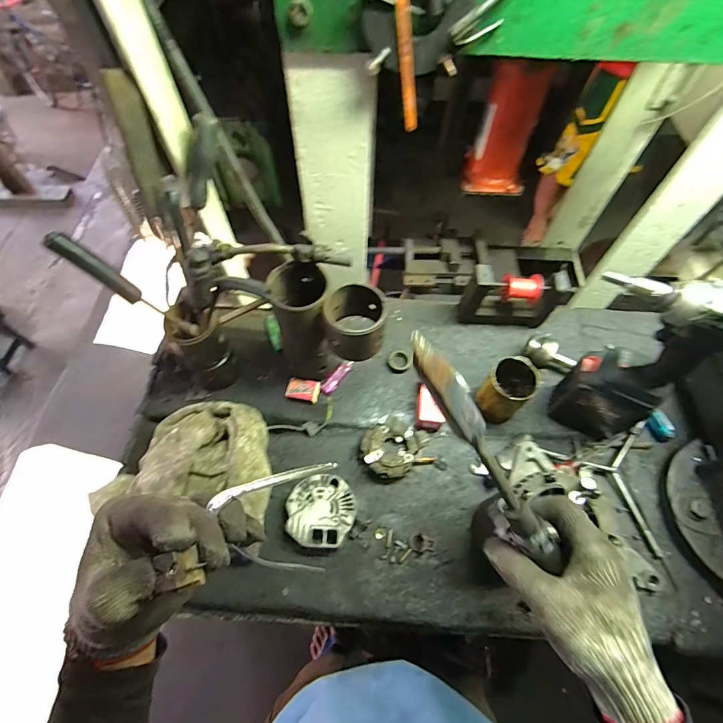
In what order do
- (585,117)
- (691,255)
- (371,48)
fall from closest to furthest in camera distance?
(371,48), (691,255), (585,117)

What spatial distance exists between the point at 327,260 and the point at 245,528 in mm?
386

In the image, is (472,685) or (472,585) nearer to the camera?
(472,585)

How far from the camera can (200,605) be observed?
0.582 m

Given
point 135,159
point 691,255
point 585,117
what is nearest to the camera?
point 135,159

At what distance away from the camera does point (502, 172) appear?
0.806 metres

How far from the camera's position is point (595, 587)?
0.280m

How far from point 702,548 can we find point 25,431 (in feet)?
8.376

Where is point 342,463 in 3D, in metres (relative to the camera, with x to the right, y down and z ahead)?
(-0.033, 0.175, 0.660)

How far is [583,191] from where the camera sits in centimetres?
106.2

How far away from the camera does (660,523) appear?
2.022ft

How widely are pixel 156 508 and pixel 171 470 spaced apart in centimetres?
35.4

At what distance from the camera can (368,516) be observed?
62.7 cm

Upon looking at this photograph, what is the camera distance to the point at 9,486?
4.896ft

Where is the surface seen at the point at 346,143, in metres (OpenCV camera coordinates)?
(-0.026, -0.373, 0.658)

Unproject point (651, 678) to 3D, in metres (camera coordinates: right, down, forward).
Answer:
(0.196, 0.214, 0.259)

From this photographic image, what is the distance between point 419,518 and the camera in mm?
626

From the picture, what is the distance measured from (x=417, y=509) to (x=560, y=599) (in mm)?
362

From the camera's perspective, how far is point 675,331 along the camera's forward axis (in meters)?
0.456

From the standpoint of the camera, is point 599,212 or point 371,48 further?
point 599,212

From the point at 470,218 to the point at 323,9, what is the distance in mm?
1730

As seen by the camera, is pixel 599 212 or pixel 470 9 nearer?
pixel 470 9

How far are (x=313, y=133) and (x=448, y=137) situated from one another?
1.413 metres
